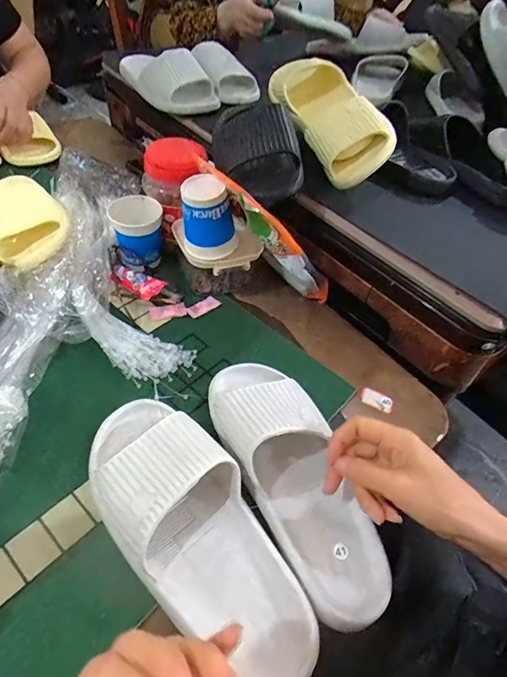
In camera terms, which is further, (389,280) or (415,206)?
(415,206)

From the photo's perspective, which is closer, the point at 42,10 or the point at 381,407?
the point at 381,407

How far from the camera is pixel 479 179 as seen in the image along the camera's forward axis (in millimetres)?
589

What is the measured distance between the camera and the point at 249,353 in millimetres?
511

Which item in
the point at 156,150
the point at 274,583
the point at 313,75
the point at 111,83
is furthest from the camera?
the point at 111,83

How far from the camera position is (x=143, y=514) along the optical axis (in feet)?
1.030

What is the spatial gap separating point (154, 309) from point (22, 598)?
1.068 ft

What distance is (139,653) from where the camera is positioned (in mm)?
183

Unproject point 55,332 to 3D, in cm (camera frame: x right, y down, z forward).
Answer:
(-22.3, -0.7, 45.9)

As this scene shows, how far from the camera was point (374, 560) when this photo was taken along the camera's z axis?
0.343 m

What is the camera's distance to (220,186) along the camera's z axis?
18.29 inches

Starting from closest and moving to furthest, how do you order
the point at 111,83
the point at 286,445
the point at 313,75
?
the point at 286,445 → the point at 313,75 → the point at 111,83

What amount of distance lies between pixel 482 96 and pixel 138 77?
644 mm

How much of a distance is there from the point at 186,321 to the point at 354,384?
8.91 inches

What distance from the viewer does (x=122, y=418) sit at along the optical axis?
1.307 feet

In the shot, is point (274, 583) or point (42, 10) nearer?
point (274, 583)

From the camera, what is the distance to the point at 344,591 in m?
0.327

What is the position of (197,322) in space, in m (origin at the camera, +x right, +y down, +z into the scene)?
(-0.073, -0.020, 0.527)

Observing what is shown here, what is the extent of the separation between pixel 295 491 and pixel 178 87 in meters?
0.704

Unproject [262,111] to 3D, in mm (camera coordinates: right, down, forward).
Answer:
(12, -290, 519)

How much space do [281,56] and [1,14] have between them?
0.606m

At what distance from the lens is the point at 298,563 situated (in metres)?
0.337

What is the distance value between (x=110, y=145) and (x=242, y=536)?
1071 mm
